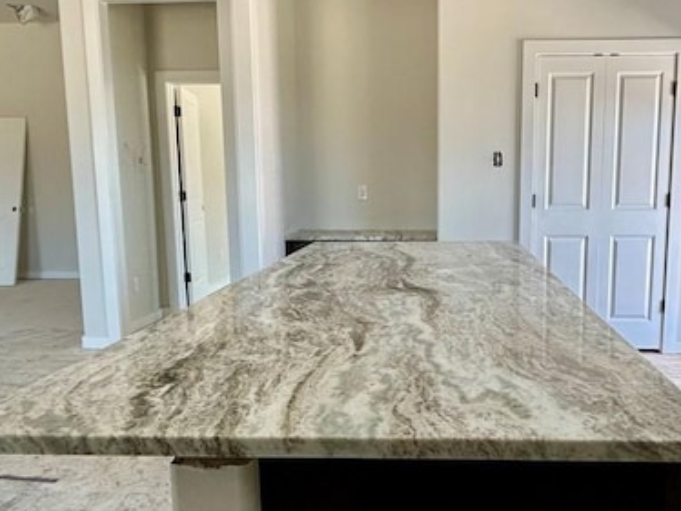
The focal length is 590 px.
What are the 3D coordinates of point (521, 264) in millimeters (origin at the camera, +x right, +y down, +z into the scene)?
(645, 33, 2028)

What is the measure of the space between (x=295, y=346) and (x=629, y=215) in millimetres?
3457

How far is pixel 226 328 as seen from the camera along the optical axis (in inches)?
50.1

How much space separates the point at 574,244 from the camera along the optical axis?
12.9ft

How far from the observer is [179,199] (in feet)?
17.6

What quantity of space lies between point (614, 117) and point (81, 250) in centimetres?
381

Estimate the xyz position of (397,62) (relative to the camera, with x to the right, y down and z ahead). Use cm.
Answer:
(48, -156, 479)

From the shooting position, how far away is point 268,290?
1691 millimetres

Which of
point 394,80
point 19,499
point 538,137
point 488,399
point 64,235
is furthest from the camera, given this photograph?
point 64,235

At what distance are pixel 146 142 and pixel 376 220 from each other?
2030mm

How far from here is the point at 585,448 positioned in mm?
658

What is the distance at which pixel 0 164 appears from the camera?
742 cm

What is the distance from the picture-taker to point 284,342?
44.9 inches

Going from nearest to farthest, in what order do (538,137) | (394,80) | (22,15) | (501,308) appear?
1. (501,308)
2. (538,137)
3. (394,80)
4. (22,15)

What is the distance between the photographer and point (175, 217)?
538cm

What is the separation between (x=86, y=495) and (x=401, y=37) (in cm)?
384

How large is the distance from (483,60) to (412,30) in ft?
3.35

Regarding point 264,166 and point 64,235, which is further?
point 64,235

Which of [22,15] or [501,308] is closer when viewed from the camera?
[501,308]

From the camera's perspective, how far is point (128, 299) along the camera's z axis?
4.67 meters

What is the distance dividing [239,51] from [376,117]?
4.46ft

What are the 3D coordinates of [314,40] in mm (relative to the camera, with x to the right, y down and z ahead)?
(-188, -1726, 4871)

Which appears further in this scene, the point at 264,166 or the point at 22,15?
the point at 22,15
